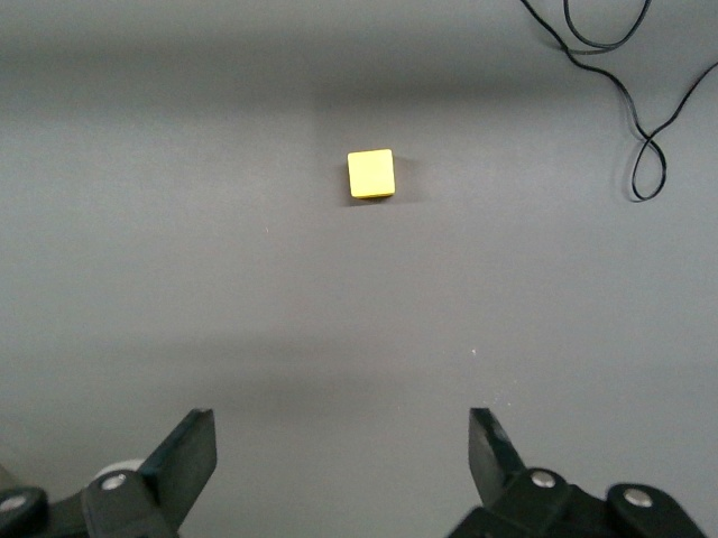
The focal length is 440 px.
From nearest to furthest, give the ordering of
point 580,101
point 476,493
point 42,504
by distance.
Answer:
point 42,504 → point 580,101 → point 476,493

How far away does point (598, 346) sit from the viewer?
0.548m

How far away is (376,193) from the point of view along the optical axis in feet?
1.628

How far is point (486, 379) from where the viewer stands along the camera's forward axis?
0.562 metres

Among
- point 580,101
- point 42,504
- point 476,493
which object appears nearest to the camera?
point 42,504

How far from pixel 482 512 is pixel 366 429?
1.708 ft

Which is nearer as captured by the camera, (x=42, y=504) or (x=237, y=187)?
(x=42, y=504)

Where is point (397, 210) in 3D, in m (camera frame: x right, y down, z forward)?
(0.045, -0.076, 0.544)

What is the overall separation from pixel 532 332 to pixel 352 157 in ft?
1.027

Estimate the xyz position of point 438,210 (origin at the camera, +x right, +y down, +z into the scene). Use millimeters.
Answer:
(95, -75, 541)

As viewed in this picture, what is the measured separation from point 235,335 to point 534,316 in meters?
0.389

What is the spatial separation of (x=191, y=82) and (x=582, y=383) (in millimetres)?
629

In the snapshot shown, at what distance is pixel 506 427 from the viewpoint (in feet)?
1.863

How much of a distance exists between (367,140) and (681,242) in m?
0.405

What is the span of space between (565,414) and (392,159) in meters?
0.397

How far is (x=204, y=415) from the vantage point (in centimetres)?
14.2

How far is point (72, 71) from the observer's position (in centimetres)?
55.0

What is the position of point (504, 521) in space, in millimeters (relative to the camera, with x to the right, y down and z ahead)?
(28, 49, 84)

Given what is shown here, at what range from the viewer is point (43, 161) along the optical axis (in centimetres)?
56.6

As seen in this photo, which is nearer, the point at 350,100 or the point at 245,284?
the point at 350,100

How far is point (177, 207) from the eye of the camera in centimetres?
56.2

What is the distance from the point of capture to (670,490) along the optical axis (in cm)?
56.4

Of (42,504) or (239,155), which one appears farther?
(239,155)
